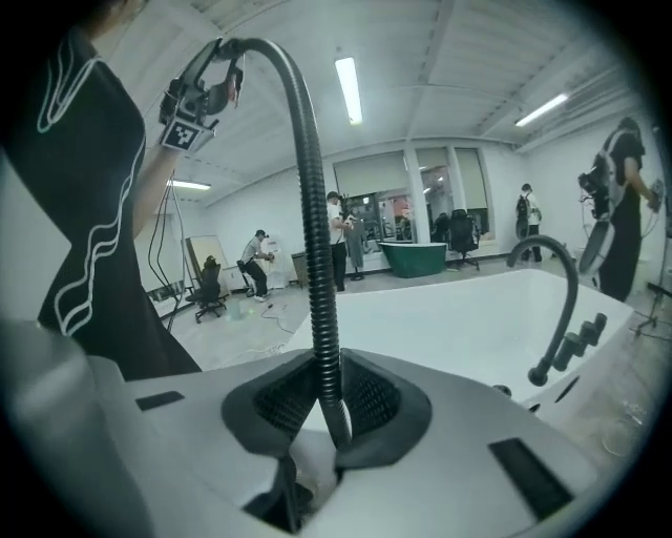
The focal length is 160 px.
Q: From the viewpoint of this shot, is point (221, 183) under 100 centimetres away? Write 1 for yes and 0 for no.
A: 0
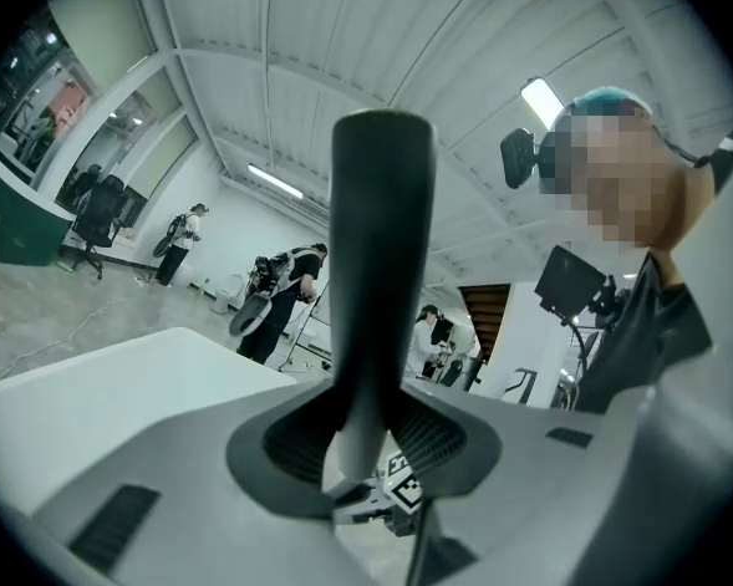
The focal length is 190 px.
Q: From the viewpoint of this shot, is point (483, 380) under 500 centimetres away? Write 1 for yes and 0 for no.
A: 1
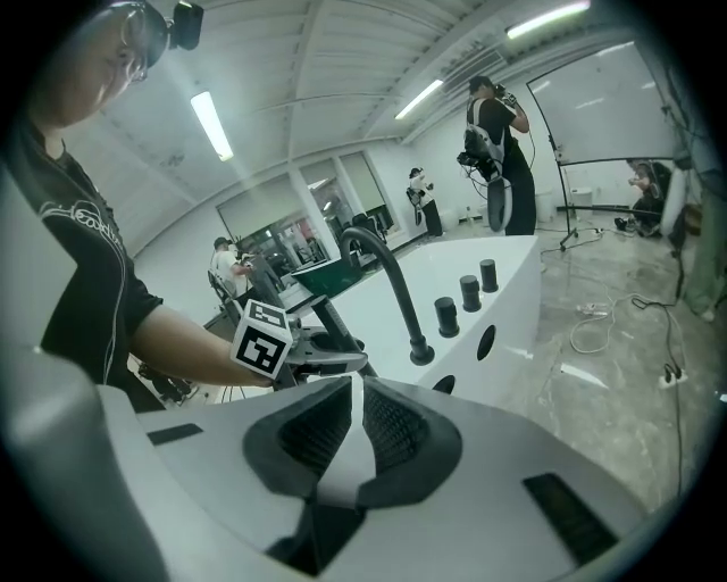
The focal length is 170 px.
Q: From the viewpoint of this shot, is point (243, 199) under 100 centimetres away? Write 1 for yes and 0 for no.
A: 0
